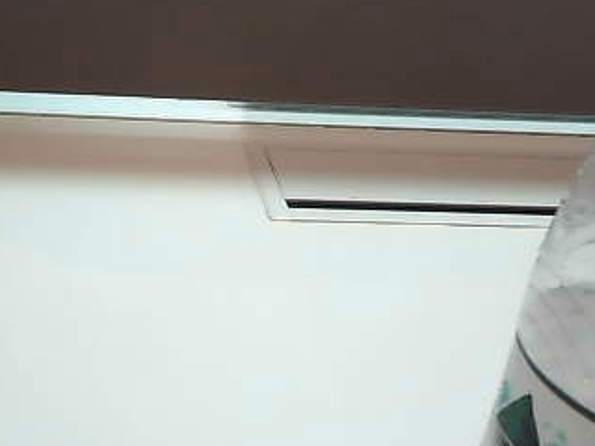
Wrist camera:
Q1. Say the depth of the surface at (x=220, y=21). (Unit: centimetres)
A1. About 59.0 centimetres.

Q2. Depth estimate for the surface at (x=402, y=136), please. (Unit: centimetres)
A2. It's about 66.5 centimetres away.

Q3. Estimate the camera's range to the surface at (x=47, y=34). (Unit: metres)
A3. I'd estimate 0.571 metres.

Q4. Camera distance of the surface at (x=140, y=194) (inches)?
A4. Estimated at 20.7 inches.

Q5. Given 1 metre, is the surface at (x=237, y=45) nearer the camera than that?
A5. yes

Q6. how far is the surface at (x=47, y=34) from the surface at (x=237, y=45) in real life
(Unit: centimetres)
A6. Just about 13.5 centimetres.

